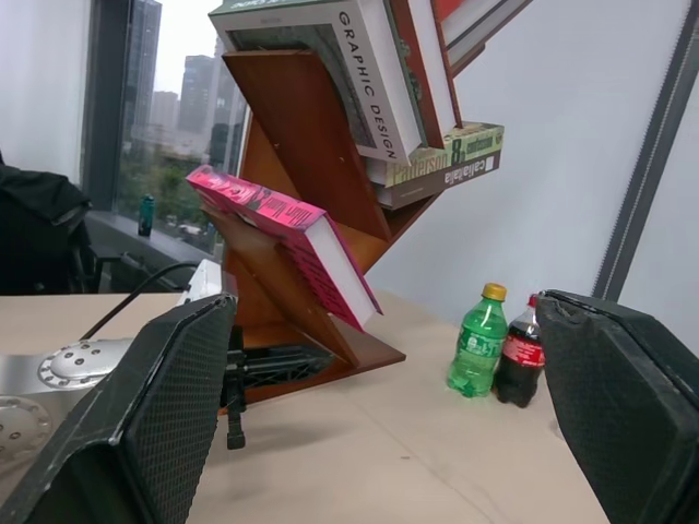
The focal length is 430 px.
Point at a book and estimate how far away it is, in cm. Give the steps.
Location: (277, 235)
Endpoints: (232, 176), (380, 309)
Size in the image = √((380 − 232)² + (309 − 176)²) = 199 px
True size ≈ 20.9 cm
Distance from the camera = focal length × true size ÷ size in the image = 430 × 20.9 ÷ 199 = 45.2 cm
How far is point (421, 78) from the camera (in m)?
0.366
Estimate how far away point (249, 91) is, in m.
0.503
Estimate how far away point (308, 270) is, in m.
0.433
